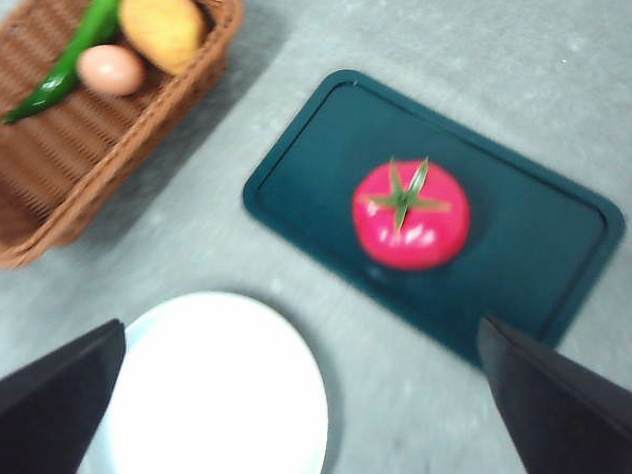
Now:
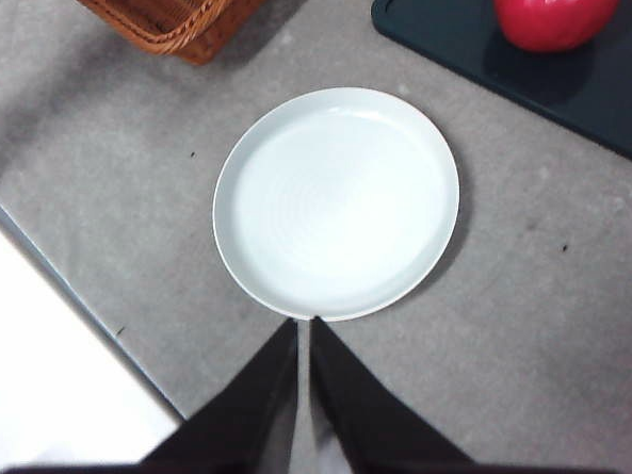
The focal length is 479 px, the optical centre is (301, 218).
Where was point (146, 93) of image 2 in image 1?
[5, 277]
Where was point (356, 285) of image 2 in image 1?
out of view
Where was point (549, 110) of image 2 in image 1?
[410, 319]
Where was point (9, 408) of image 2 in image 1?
out of view
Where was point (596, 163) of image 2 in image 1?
[453, 376]
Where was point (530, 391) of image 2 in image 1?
out of view
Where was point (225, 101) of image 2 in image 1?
[93, 291]
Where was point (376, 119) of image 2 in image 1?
[250, 323]
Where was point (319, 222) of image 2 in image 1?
[196, 442]
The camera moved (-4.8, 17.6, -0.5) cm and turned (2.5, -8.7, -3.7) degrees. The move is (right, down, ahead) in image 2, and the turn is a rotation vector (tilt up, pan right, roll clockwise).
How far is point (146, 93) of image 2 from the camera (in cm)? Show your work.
In image 1: (5, 277)
Lens distortion: small
With the camera's turn undone = (5, 277) rotated by (-2.5, 8.7, 3.7) degrees = (93, 277)
Parallax in y = 277 - 93 = 184 px
Pixels from centre = 277 - 218 = 59 px
Depth = (focal length * move down - pixels from centre * move ahead) / parallax = (479 * 17.6 - 59 * (-0.5)) / 184 = (8430.4 - (-29.5)) / 184 = 8459.9 / 184 = 46.0 cm
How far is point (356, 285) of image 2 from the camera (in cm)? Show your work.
In image 1: out of view, so can't triangulate
Estimated depth: about 34.1 cm
